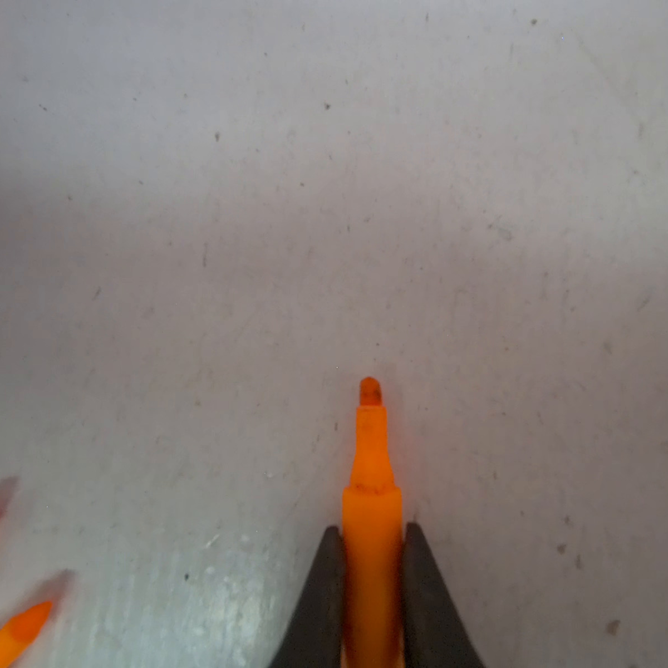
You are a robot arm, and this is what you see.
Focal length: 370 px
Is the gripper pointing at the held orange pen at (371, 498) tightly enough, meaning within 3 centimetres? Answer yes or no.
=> Yes
